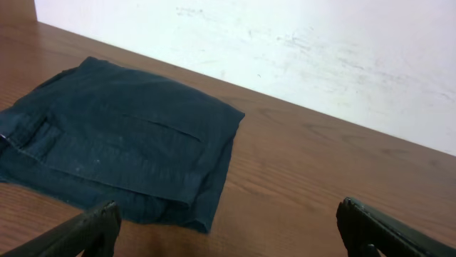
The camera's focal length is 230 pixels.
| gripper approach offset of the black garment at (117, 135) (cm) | 17 |
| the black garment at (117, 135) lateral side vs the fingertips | left |
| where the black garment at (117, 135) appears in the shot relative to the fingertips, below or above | above |
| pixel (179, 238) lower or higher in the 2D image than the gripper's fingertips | lower |
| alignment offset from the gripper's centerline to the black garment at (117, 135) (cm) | 13 left, 5 down |
